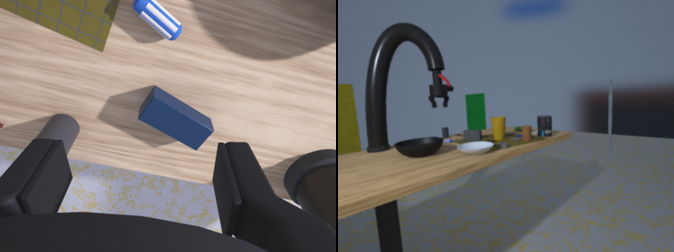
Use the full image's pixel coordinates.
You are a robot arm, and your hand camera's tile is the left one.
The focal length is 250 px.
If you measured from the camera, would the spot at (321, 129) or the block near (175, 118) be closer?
the block near (175, 118)

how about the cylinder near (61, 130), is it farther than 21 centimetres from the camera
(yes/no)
yes

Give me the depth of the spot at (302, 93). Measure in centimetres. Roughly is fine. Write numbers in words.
twenty-eight centimetres

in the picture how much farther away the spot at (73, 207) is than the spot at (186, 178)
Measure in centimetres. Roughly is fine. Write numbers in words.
one hundred eight centimetres

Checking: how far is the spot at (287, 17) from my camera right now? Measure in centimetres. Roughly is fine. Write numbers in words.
twenty-four centimetres

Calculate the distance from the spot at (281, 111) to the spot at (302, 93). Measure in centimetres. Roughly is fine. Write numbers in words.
three centimetres

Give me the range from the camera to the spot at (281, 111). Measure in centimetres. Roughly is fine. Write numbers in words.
twenty-nine centimetres

